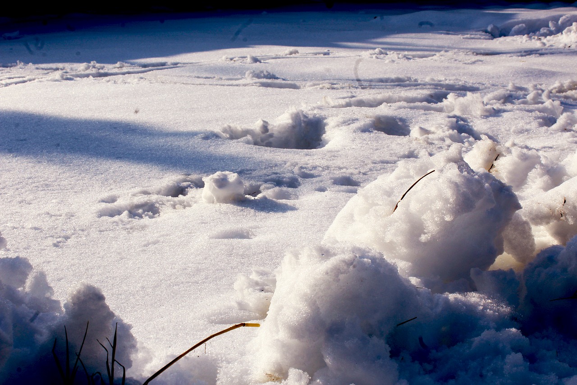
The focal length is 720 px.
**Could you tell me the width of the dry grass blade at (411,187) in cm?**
0.3

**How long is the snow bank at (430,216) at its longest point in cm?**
29.5

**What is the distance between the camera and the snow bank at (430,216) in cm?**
112.8

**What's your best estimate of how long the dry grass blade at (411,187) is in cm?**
9.1

